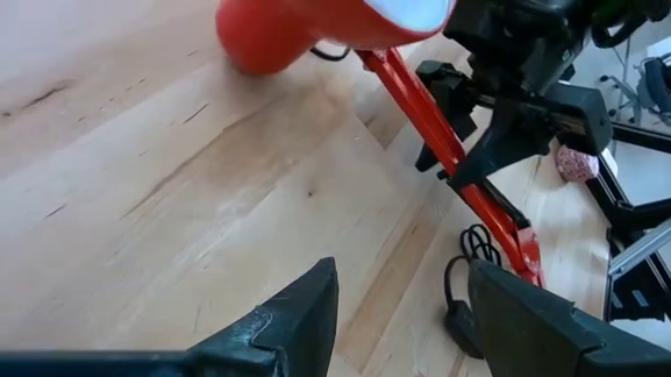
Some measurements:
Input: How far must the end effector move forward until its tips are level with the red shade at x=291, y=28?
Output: ~14.1 cm
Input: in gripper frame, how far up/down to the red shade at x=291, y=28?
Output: 8.1 cm up
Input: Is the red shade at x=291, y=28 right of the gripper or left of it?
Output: Left
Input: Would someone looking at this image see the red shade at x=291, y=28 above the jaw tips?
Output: Yes
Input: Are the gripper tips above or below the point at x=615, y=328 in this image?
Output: Above
